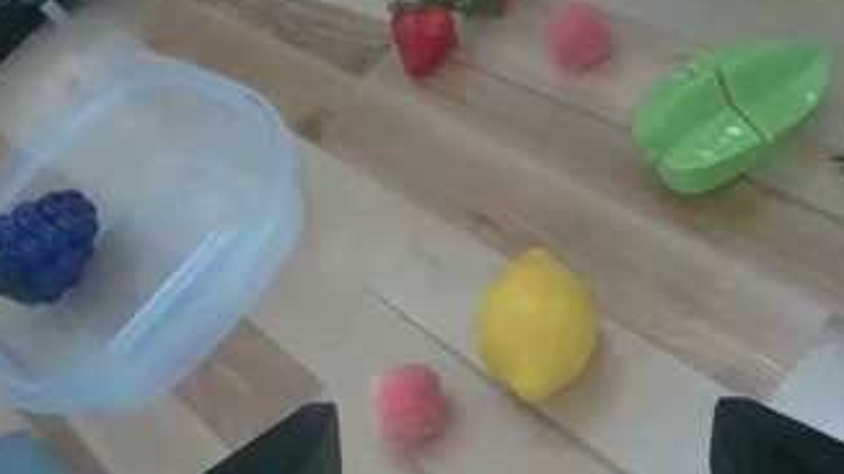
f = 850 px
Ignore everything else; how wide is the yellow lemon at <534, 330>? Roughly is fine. 4 centimeters
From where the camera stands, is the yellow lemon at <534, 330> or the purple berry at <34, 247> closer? the yellow lemon
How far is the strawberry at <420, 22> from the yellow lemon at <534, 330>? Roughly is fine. 19 centimeters
